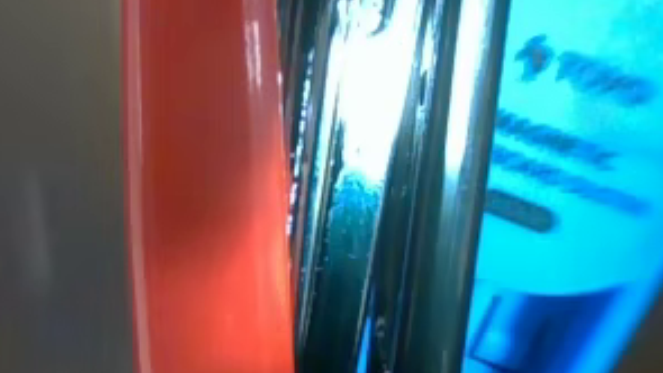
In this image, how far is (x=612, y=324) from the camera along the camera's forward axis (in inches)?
4.76

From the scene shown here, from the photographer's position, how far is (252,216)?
0.063 m

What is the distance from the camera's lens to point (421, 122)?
2.97 inches

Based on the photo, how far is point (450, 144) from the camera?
76 mm

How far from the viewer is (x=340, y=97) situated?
0.074 m

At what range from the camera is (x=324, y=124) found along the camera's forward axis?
0.242 feet

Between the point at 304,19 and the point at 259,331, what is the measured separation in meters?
0.030

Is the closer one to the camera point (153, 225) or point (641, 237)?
point (153, 225)

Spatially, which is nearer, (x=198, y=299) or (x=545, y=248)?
(x=198, y=299)

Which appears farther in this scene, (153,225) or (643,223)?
(643,223)

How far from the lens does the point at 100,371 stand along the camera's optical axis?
0.187m

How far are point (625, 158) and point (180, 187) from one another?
0.242ft

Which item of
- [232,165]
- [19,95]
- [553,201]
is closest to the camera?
[232,165]

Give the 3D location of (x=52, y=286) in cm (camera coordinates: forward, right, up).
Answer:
(18.2, -7.2, -2.6)

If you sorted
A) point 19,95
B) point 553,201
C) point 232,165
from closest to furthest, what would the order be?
1. point 232,165
2. point 553,201
3. point 19,95

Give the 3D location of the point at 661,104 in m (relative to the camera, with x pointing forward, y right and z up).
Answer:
(0.108, 0.046, 0.011)

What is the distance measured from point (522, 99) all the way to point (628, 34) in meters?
0.016

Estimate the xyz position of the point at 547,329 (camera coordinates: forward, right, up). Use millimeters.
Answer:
(124, 36, -24)

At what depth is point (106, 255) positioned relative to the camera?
174 millimetres

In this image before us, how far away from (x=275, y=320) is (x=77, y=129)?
117 millimetres

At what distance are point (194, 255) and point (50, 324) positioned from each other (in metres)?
0.141

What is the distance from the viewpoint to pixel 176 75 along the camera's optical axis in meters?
0.062
